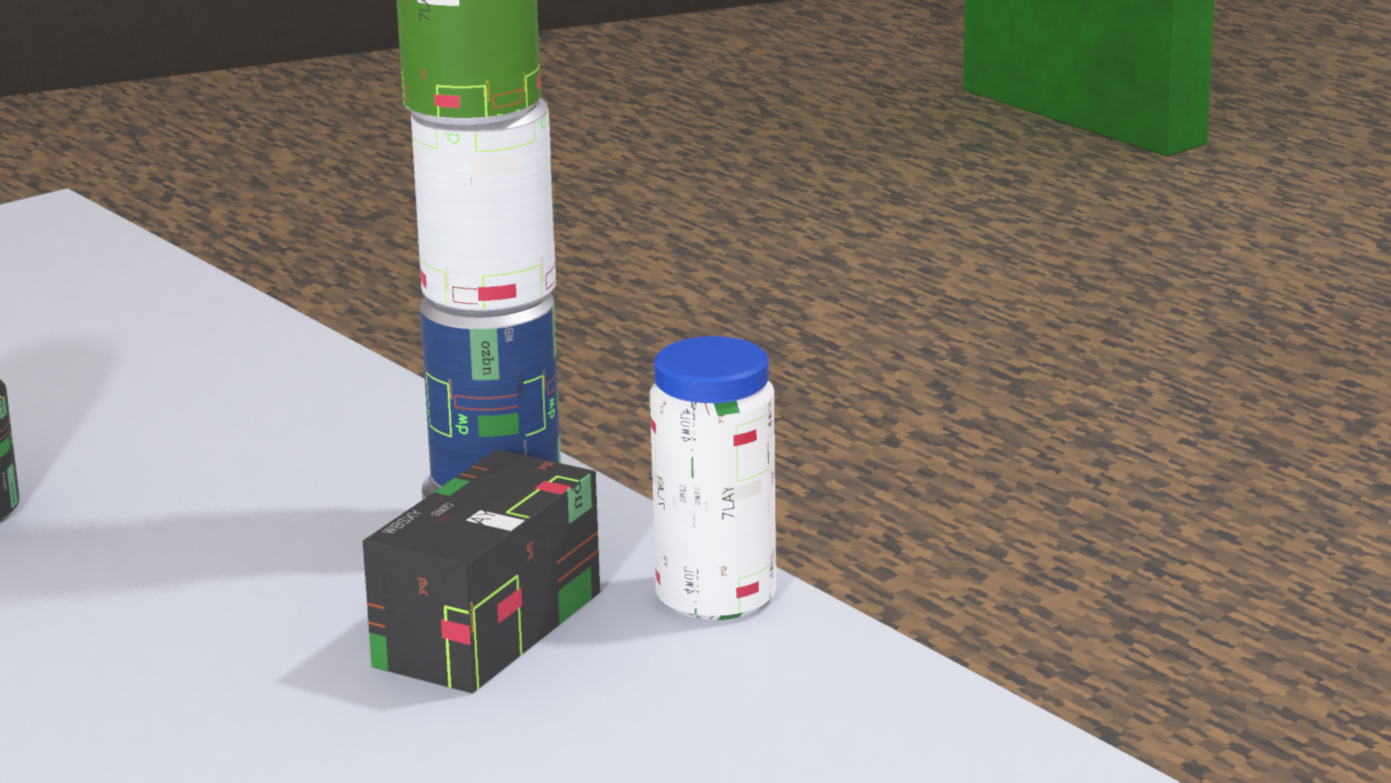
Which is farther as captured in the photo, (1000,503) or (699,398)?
(1000,503)

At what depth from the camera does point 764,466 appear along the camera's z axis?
5.192 feet

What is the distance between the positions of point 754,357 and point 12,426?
21.44 inches

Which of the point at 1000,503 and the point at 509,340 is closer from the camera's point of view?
the point at 509,340

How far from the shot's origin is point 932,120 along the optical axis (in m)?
4.804

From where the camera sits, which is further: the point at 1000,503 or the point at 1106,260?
the point at 1106,260

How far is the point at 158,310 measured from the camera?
204.7 centimetres

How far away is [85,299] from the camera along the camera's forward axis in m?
2.069

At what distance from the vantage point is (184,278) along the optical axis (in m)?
2.103

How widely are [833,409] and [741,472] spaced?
2175 mm

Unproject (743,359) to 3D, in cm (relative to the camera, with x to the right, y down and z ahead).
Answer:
(2.5, -1.7, 157.3)

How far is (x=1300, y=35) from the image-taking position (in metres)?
5.201

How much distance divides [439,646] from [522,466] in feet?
0.413

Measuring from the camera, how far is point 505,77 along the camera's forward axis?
1576 mm

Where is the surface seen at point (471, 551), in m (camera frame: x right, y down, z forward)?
(-0.114, 0.081, 1.522)

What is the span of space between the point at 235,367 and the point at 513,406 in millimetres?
364

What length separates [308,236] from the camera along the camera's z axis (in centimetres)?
436.3
